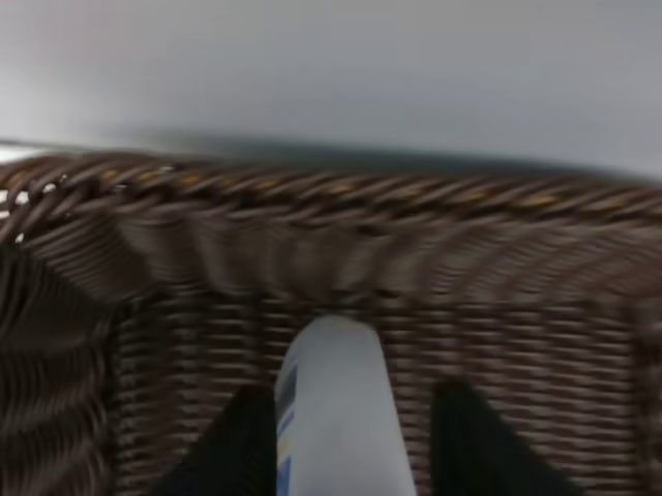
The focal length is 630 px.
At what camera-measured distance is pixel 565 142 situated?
0.806 feet

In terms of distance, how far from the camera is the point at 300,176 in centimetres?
20.6

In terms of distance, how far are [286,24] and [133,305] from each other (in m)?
0.123

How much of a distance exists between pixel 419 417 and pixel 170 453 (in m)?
0.103

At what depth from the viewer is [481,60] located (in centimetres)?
21.4

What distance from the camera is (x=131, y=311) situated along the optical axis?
249mm

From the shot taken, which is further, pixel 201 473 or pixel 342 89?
pixel 342 89

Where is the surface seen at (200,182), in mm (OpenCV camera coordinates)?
(-43, -22, 198)

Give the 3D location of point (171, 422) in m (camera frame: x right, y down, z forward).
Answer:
(-0.066, 0.068, 0.251)

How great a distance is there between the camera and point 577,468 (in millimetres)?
283

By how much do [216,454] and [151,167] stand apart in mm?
124

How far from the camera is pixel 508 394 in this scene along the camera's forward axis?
27.6 cm

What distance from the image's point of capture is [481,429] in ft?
0.323

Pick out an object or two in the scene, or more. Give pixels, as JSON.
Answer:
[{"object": "bottle", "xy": [333, 408]}]

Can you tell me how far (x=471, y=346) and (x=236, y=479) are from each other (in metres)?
0.199

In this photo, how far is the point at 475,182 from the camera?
21.9cm

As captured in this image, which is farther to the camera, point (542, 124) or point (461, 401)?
point (542, 124)
